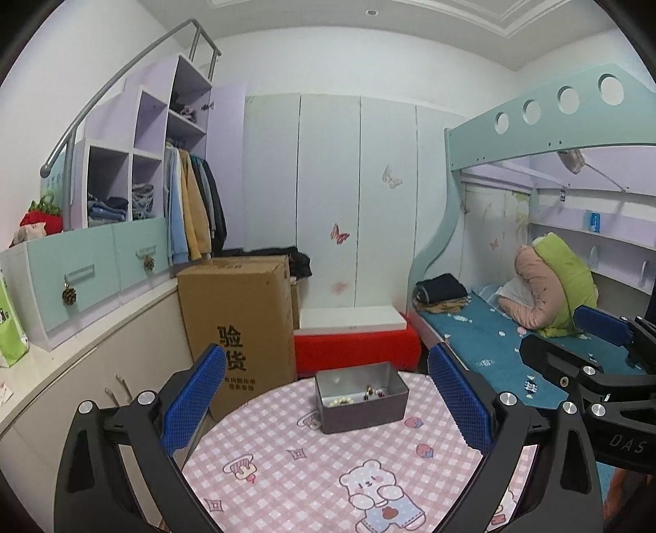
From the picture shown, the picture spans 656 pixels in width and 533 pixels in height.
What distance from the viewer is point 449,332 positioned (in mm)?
1248

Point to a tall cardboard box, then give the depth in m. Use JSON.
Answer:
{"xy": [240, 324], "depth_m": 0.974}

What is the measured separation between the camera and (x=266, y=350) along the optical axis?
1014 mm

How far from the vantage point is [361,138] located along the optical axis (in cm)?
150.1

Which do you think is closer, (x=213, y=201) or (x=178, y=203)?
(x=178, y=203)

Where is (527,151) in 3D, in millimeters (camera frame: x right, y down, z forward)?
(872, -545, 758)

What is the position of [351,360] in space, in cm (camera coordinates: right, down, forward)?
(13.0, 51.4, 146.3)

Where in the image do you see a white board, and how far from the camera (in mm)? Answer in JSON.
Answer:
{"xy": [352, 318], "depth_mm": 1585}

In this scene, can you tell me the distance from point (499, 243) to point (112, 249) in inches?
93.70

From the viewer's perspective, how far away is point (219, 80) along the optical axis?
1304 millimetres

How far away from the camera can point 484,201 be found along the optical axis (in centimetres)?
162.1

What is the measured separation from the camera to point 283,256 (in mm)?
1240

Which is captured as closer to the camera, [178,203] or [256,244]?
[178,203]

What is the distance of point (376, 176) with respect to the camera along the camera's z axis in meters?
1.570

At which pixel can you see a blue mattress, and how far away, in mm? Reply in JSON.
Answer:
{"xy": [492, 345], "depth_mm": 1074}

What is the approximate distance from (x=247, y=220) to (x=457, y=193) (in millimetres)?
1471

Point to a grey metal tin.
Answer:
(362, 397)

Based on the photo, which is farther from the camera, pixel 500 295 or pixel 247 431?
pixel 500 295

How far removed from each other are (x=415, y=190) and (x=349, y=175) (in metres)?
0.465

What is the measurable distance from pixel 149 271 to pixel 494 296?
6.800 ft

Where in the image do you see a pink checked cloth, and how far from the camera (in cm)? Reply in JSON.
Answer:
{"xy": [295, 463], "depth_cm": 29.8}

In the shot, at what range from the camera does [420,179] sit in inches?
62.27
